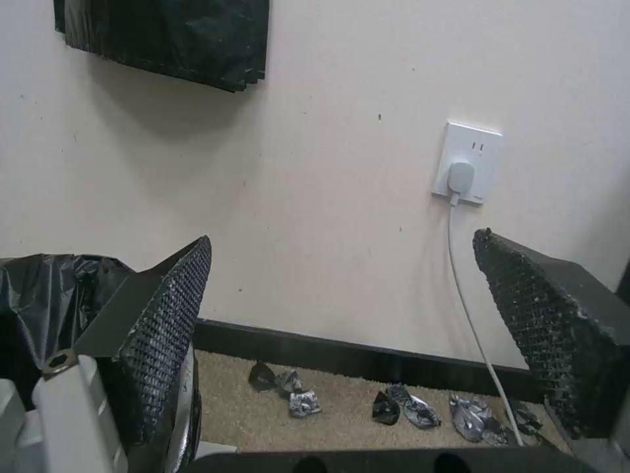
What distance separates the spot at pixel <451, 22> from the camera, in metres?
0.441 m
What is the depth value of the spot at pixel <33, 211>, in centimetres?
55.7 cm
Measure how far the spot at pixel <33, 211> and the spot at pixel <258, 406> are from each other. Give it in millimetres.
479 mm
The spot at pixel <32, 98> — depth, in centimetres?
49.9 cm
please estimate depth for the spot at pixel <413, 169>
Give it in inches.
20.3 in
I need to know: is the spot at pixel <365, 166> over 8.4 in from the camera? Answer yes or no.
yes
